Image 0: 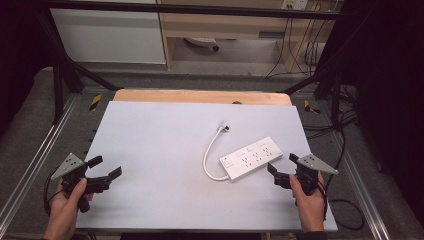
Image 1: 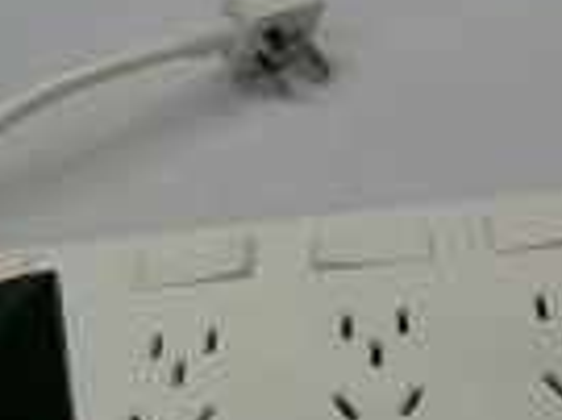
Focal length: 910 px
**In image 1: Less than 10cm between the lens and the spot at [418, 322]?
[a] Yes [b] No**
[b] No

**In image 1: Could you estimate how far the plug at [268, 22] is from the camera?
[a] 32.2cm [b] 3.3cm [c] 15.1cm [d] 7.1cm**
[a] 32.2cm

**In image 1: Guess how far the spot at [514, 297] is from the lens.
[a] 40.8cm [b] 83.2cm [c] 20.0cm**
[c] 20.0cm

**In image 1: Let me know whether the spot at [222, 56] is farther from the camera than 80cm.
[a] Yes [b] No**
[b] No

